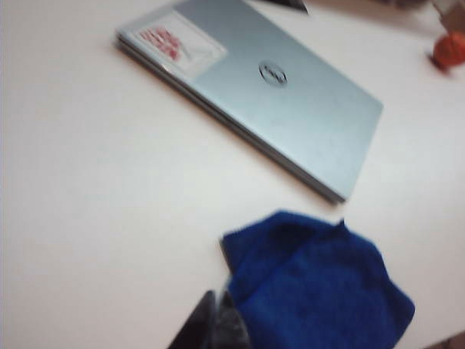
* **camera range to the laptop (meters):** 0.438
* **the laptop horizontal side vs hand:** right
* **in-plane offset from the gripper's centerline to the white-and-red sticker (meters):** 0.084 to the left; 0.004 up
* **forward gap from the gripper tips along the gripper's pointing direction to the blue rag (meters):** 0.157
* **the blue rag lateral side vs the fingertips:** right
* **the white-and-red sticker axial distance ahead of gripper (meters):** 0.372
